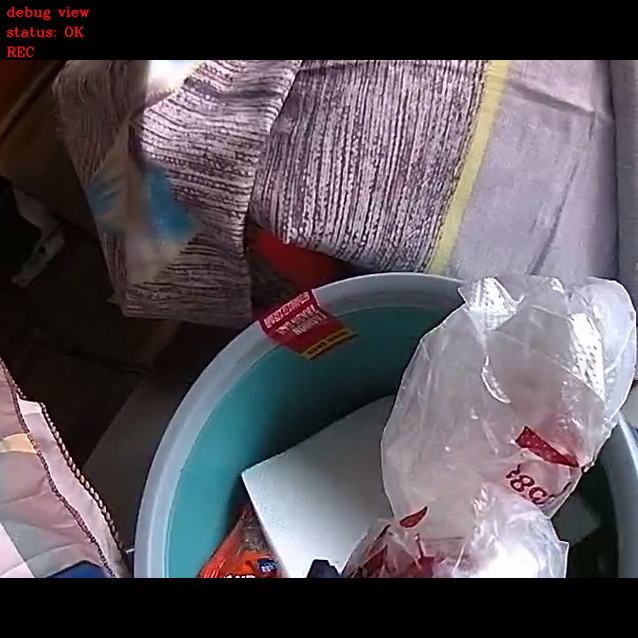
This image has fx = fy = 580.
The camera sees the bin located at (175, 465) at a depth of 0.283 metres.
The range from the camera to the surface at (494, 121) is 0.275 metres.
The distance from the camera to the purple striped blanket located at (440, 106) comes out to 0.264 metres.
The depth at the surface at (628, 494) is 0.165 metres.
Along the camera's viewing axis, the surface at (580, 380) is 0.091 metres out.
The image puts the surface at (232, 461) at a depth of 0.309 metres.
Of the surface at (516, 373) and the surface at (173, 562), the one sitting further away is the surface at (173, 562).
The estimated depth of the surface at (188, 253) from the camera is 0.296 metres.
